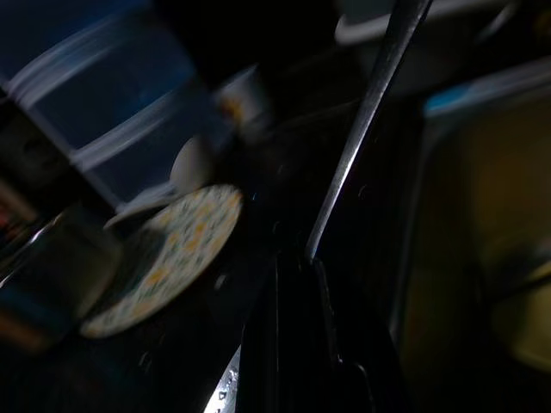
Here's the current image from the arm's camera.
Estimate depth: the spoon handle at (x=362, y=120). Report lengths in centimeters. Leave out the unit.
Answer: 9.0
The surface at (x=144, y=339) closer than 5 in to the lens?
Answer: no
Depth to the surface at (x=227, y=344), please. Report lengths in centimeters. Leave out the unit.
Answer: 20.2
